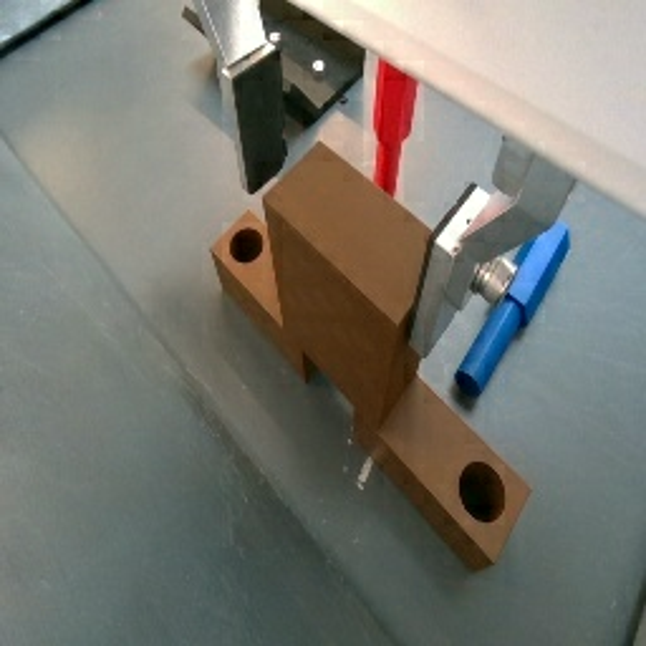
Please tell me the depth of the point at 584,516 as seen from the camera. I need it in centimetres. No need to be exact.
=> 19 centimetres
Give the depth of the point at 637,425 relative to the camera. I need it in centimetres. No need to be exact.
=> 20 centimetres
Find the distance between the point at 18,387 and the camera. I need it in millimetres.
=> 157 millimetres
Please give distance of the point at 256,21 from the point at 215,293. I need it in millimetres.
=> 135 millimetres
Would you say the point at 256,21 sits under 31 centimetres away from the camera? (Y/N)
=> Y
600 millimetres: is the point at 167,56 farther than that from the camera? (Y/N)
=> N
